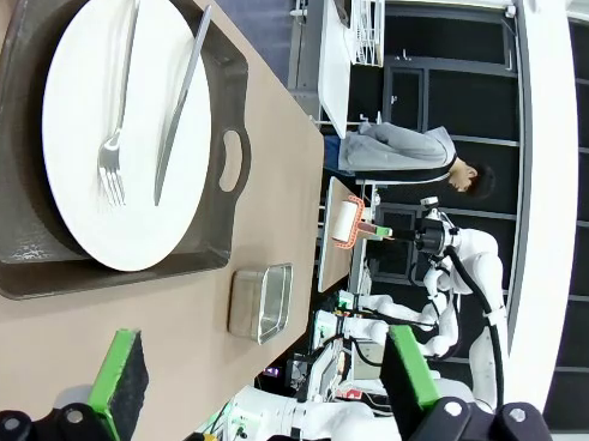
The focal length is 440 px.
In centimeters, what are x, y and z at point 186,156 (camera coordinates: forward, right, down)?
(45.5, -11.5, -6.9)

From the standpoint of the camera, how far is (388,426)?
103.5 centimetres

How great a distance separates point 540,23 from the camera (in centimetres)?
373.4

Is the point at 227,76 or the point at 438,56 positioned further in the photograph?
the point at 438,56

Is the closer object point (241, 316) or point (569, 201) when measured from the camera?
point (241, 316)

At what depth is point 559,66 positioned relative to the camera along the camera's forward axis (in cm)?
369.7

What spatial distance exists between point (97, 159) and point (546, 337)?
443.7 cm

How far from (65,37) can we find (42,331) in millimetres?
221

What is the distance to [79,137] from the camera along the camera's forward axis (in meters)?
0.296

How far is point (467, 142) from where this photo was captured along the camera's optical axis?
167.13 inches

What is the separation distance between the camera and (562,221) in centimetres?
368.3

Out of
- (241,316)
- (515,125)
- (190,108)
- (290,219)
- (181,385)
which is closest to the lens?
(190,108)

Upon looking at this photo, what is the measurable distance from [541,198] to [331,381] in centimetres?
265.2

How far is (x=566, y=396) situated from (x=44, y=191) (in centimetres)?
484.7

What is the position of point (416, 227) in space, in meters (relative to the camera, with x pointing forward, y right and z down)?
(1.126, 0.325, 0.018)

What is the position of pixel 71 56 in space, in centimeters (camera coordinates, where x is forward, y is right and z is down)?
(26.8, -15.8, -11.8)

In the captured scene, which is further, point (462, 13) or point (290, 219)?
point (462, 13)

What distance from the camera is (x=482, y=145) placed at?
4.190 m

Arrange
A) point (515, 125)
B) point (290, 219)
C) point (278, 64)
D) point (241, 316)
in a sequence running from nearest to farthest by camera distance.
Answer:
point (241, 316) < point (290, 219) < point (278, 64) < point (515, 125)

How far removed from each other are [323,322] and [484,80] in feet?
10.977

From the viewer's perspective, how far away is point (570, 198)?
3663 millimetres

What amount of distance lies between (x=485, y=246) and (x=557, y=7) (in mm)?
4177

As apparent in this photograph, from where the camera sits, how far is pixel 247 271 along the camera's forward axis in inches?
26.02
